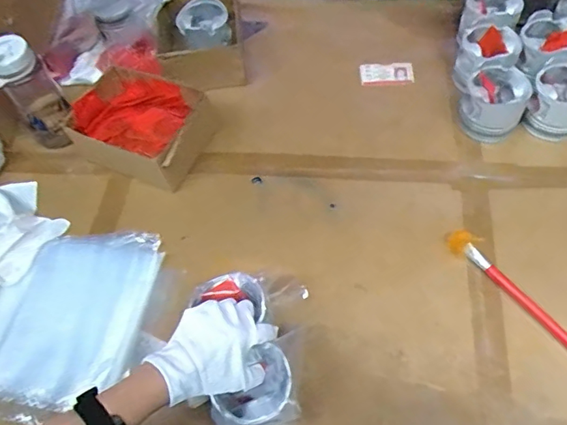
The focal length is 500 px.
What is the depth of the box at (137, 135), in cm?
82.0
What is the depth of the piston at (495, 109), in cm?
79.2
